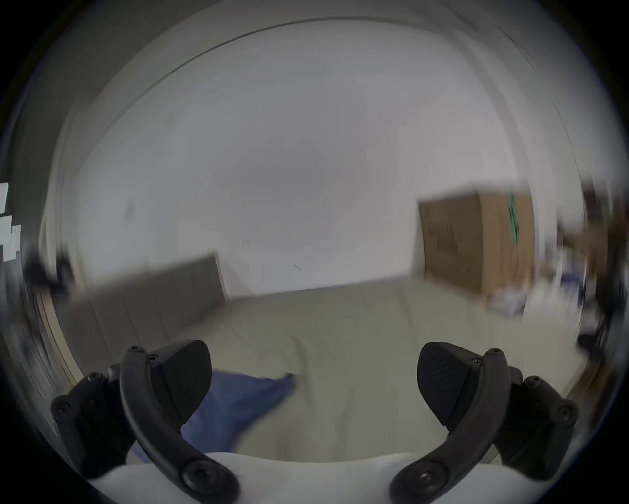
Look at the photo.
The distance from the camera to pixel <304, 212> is 48.2 inches.
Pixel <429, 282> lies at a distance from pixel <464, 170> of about 40.1 inches.
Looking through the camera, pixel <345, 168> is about 46.1 inches away.
